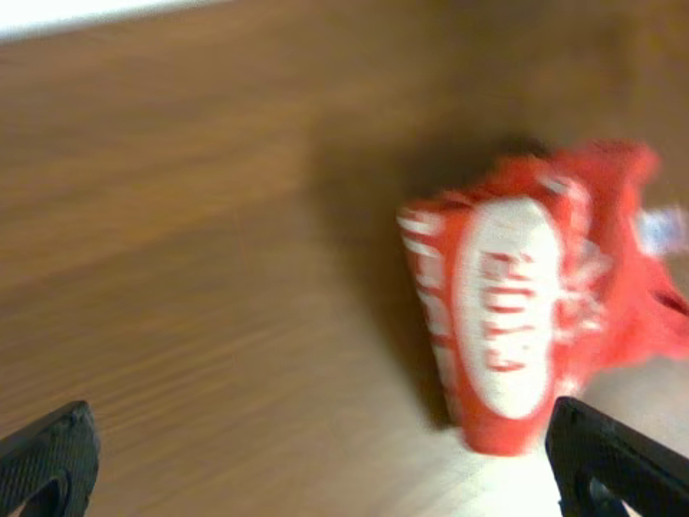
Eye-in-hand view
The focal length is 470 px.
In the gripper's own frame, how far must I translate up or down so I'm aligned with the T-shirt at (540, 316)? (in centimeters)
The up/down move of the end effector in its own frame that lines it up with the T-shirt at (540, 316) is 8.7 cm down.
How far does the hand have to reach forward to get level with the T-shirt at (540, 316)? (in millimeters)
Counting only the direction the gripper points, the T-shirt at (540, 316) is ahead of the jaw tips by 173 mm.
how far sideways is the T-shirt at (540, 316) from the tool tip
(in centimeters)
The lateral shift required before the jaws line up with the T-shirt at (540, 316) is 13.4 cm right.
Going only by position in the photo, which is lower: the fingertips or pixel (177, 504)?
Pixel (177, 504) is lower in the photo.
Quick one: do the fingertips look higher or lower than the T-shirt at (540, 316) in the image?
In the image, the fingertips appear lower than the T-shirt at (540, 316).
